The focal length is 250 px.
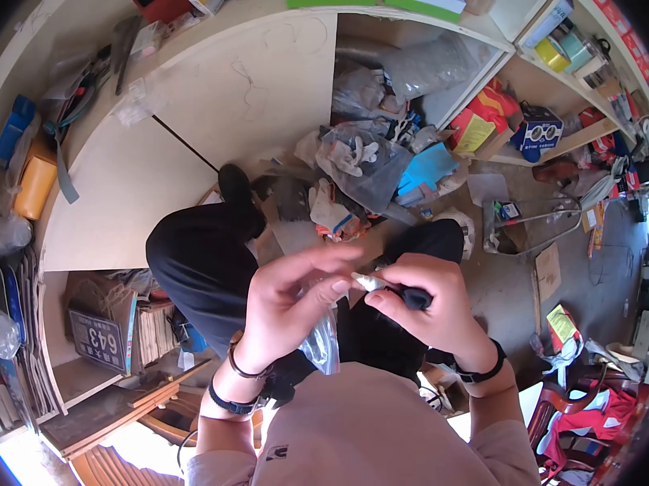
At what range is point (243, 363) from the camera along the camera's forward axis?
21.9 cm

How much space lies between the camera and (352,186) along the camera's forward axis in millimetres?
730

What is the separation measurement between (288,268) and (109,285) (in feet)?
2.446

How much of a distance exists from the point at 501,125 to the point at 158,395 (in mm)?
1489

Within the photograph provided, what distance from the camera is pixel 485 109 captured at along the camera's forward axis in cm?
64.5

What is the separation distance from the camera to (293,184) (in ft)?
2.392

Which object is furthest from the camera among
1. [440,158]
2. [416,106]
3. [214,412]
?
[416,106]

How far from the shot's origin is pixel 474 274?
1121mm

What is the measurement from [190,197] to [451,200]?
1159mm

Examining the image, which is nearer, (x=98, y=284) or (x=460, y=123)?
(x=98, y=284)

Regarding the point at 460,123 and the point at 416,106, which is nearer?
the point at 460,123

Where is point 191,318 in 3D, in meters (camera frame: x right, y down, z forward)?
(-0.237, 0.136, 0.389)

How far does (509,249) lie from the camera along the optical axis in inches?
42.05

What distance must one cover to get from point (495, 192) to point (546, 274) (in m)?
0.701

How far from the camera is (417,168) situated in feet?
2.574

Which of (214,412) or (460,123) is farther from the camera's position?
(460,123)

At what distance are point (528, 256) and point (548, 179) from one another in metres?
0.648

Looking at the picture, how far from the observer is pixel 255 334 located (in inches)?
8.02

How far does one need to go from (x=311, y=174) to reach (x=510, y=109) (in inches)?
31.45

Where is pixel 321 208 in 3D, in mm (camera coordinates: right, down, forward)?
(-10, -103, 747)

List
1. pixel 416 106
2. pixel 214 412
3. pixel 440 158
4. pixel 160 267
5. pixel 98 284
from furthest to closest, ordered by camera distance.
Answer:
pixel 416 106
pixel 440 158
pixel 98 284
pixel 160 267
pixel 214 412

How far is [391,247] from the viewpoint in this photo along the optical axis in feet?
2.737

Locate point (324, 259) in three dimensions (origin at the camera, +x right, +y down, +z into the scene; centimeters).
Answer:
(0.0, 1.3, 19.5)
